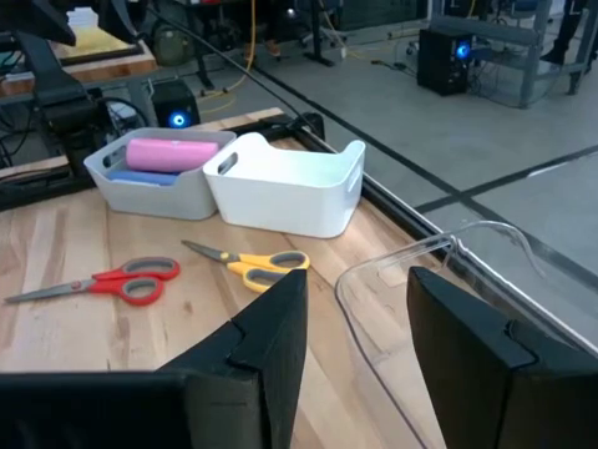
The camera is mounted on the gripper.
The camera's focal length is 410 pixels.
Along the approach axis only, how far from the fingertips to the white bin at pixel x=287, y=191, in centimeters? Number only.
38.1
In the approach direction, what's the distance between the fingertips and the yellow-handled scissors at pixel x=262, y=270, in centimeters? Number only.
32.3
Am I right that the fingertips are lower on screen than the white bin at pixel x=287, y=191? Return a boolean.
True
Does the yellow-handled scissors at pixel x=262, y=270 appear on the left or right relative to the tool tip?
left
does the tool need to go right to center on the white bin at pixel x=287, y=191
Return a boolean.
False
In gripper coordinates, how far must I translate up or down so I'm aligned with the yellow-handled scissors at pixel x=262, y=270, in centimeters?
down by 15.9
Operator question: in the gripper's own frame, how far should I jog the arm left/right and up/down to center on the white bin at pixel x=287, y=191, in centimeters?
left by 6.1, then down by 8.2
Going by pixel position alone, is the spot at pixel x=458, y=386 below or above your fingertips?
Below
